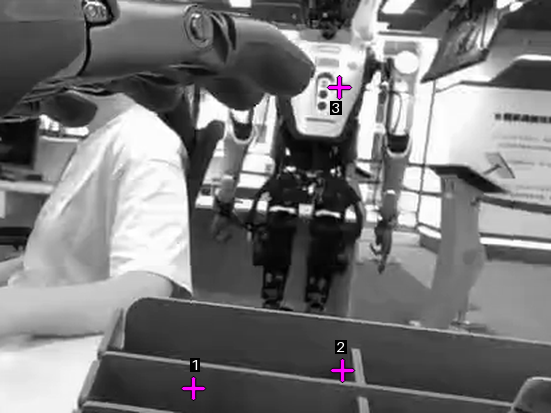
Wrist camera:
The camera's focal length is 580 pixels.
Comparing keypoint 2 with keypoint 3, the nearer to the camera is keypoint 2.
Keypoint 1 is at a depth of 0.20 m.
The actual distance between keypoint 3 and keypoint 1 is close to 1.69 m.
